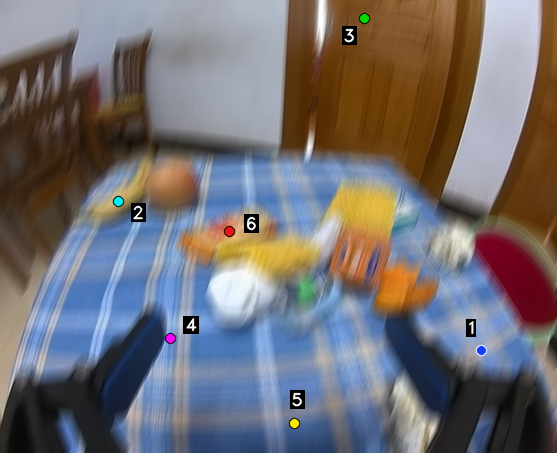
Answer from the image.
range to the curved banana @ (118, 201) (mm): 298
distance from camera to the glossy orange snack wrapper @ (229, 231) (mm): 271
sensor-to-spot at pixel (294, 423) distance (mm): 145
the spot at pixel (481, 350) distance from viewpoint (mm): 180
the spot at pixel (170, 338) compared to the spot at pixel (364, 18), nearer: spot at pixel (170, 338)
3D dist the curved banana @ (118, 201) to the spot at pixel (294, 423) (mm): 319
